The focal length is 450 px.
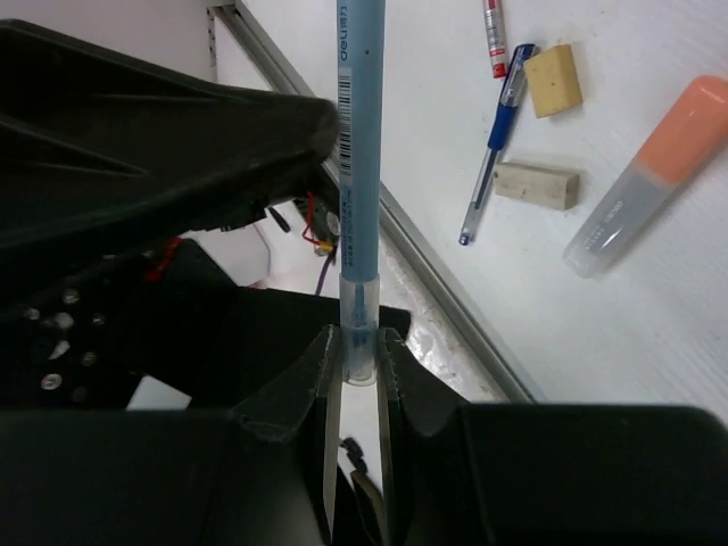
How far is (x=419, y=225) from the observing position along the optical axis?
40.3 cm

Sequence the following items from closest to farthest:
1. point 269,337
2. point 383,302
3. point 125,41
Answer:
point 269,337 < point 383,302 < point 125,41

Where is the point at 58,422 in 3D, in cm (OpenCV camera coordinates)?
(-2.3, 1.2, 3.4)

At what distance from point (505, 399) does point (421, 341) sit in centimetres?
10.6

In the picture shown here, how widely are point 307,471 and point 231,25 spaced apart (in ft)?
2.276

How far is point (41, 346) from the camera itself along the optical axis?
0.416ft

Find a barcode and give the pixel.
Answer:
[346,120]

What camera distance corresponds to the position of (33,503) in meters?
0.030

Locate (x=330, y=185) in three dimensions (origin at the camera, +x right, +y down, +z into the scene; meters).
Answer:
(-0.035, -0.100, 0.528)

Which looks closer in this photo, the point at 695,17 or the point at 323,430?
the point at 323,430

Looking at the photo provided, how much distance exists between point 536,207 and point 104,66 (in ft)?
0.831

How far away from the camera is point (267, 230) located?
754mm

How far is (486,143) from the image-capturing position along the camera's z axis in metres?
0.304

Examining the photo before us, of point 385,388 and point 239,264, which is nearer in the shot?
point 385,388

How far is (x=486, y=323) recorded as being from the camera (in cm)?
36.9

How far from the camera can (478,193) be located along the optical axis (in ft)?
1.054

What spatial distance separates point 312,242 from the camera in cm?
58.4

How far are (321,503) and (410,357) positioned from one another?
41mm
